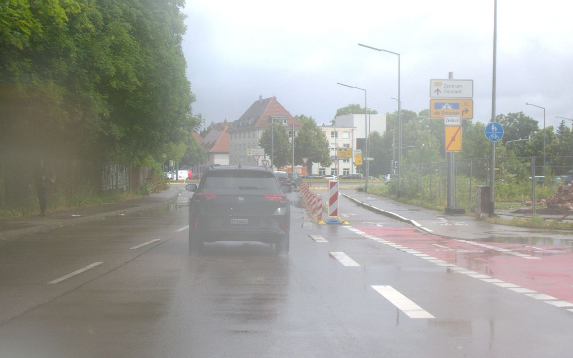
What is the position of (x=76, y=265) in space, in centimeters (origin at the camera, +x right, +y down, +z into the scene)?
(-318, 130, 1651)

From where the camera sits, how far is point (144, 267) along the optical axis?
634 inches

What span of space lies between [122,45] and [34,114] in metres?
13.6

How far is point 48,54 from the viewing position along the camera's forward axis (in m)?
28.3

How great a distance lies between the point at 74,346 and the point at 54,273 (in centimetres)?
671

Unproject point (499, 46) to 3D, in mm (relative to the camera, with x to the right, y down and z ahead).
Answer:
(7702, -4780, 39284)

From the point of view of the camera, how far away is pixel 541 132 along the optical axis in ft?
108

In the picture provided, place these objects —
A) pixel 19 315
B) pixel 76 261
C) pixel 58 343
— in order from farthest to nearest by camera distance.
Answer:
pixel 76 261 > pixel 19 315 > pixel 58 343

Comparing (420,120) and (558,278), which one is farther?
(420,120)

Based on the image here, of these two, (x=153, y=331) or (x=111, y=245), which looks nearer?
(x=153, y=331)

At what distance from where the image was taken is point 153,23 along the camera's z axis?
4771cm

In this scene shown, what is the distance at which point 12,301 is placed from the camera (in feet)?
39.5

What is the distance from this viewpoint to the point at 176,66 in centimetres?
4756

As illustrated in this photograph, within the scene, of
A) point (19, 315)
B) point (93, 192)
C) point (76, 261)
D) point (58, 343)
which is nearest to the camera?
point (58, 343)

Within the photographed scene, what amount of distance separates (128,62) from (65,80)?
31.0ft

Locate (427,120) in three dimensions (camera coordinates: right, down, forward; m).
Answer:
(5.20, -2.14, 40.12)

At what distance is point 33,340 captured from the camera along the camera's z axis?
929 cm

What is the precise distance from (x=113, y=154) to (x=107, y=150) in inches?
331

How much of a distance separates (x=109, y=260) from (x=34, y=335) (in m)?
7.72

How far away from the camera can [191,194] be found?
18.1 m

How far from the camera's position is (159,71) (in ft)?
155

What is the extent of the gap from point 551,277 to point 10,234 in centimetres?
1307

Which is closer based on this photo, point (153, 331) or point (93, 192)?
point (153, 331)
